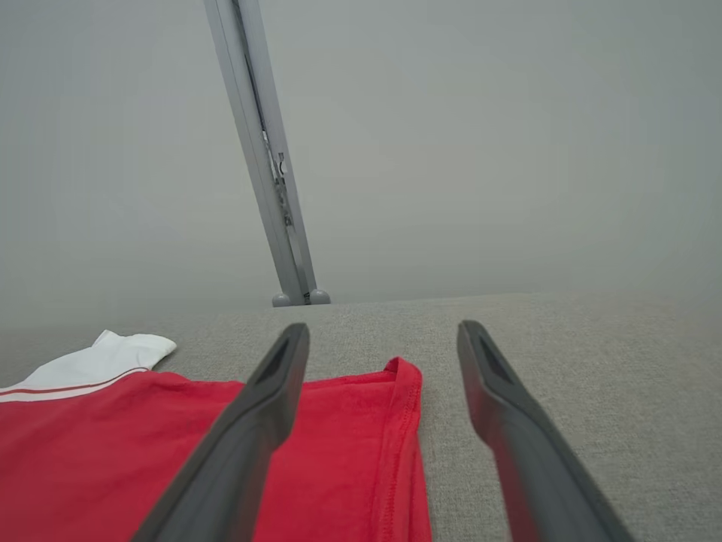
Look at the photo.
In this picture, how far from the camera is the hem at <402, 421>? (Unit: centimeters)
Somewhere near 24.6 cm.
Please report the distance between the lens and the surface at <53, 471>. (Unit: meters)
Looks like 0.245 m.
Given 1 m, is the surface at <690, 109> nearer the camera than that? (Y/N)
Y
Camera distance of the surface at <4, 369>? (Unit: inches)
It's roughly 15.6 in from the lens.
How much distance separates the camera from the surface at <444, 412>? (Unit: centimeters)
25.7 cm from the camera.
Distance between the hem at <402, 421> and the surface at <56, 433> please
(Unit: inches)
Estimated: 10.3 in.
